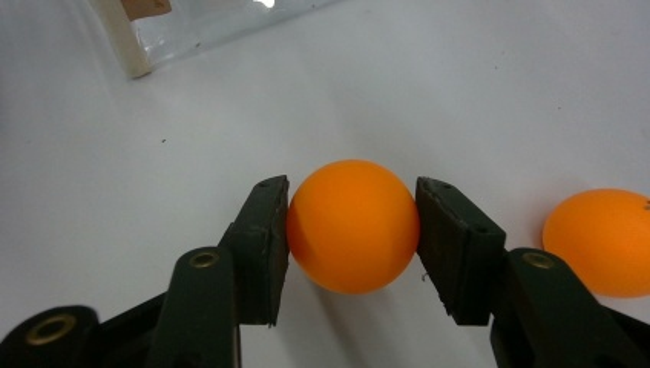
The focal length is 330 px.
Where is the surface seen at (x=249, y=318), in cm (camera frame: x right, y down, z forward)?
(-1.6, 2.9, 7.1)

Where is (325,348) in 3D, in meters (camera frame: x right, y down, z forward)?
(0.000, 0.061, 0.122)

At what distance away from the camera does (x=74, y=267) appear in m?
0.127

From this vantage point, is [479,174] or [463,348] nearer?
[463,348]

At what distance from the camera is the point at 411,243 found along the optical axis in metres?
0.082

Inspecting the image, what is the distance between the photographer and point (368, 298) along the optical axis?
0.423 ft

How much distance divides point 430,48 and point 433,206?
0.122m

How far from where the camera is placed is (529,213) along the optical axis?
0.473 feet

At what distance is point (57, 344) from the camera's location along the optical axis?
1.94 inches

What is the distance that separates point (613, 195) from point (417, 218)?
8.3 centimetres

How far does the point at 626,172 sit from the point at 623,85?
0.169 ft

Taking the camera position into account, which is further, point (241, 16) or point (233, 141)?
point (241, 16)

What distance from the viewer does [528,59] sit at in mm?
174

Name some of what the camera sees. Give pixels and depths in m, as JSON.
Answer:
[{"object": "orange ball", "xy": [353, 226], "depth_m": 0.073}]

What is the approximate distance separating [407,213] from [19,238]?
0.149 metres

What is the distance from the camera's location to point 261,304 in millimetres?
70

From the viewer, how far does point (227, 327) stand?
5.0 centimetres

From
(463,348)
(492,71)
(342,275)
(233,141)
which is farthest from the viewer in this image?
(492,71)
